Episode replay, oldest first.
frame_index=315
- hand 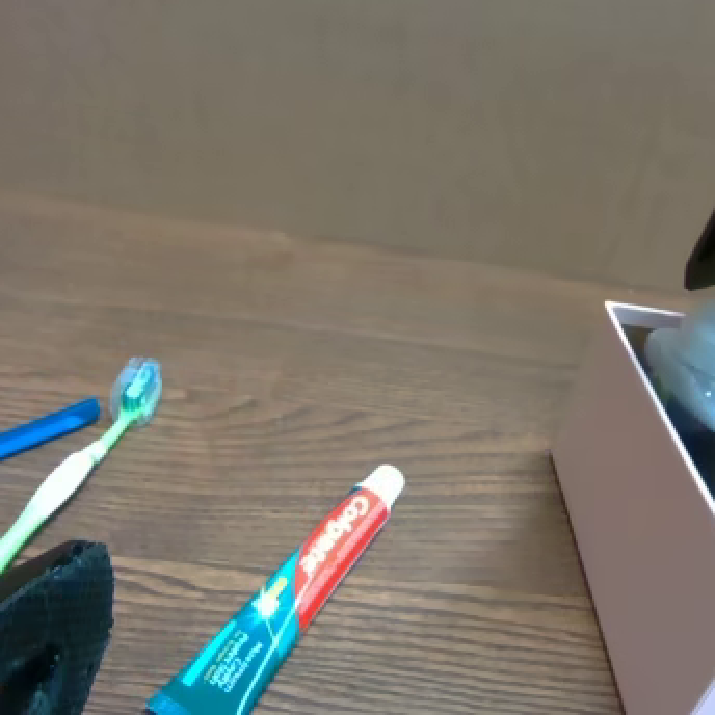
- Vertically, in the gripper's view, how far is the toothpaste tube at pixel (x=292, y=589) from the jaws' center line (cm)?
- Down: 13.6 cm
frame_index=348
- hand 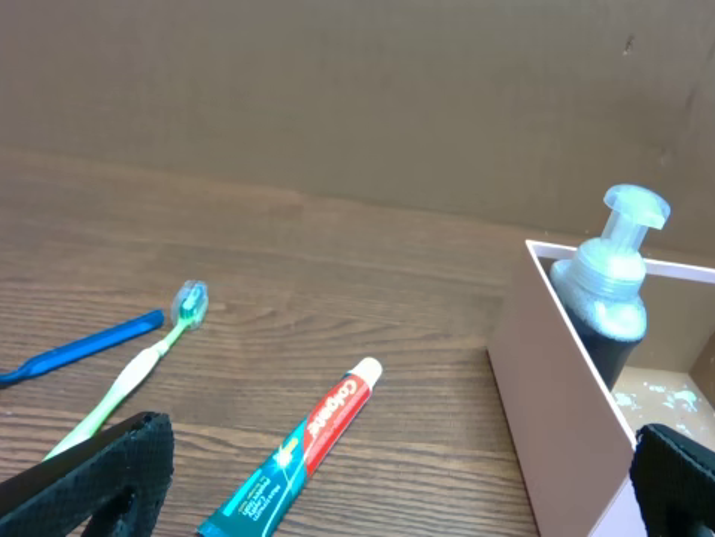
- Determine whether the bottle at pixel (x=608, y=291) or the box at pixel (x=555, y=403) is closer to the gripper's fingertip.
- The box
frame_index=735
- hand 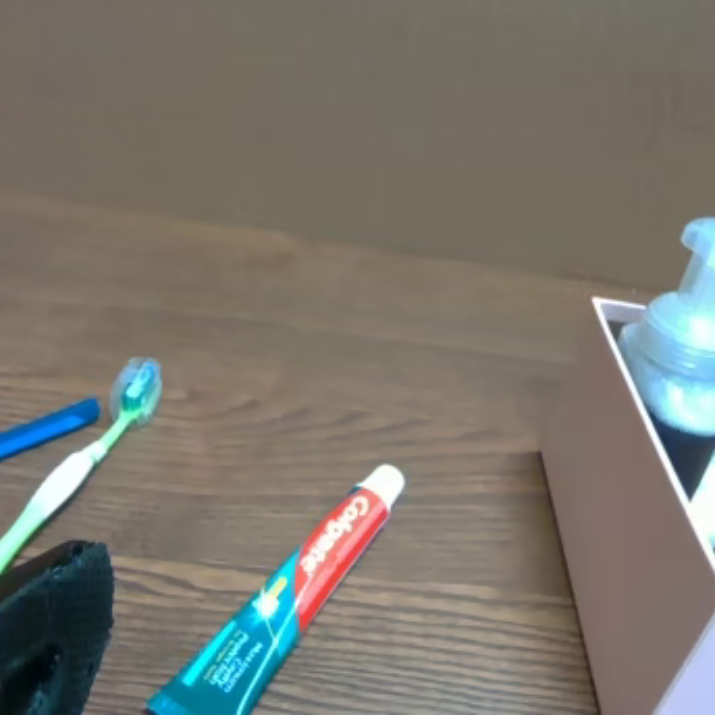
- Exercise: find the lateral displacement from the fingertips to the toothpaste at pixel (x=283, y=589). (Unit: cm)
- Left: 5.8 cm
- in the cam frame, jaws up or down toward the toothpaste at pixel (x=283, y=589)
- Down
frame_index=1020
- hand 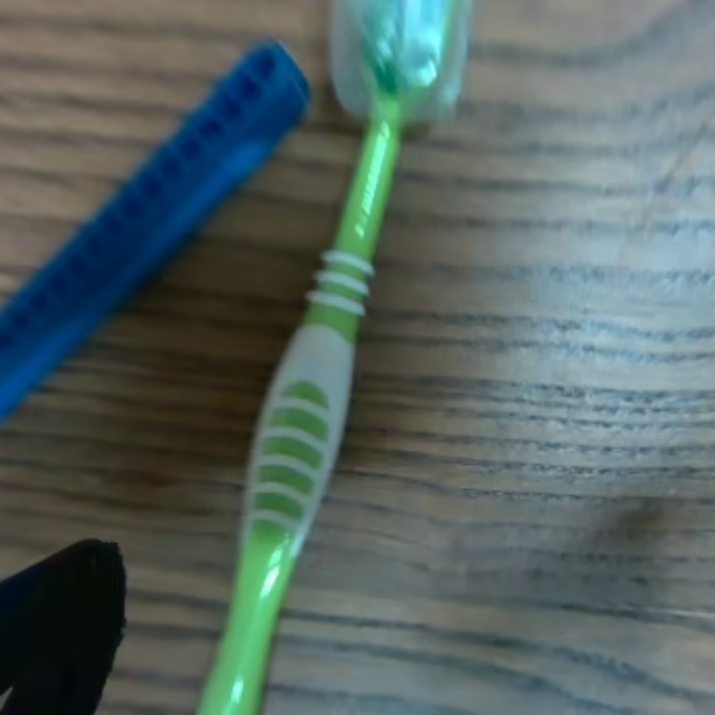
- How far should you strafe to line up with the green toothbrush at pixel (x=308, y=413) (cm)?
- Left: 1.9 cm
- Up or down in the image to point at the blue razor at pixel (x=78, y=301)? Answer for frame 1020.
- Up
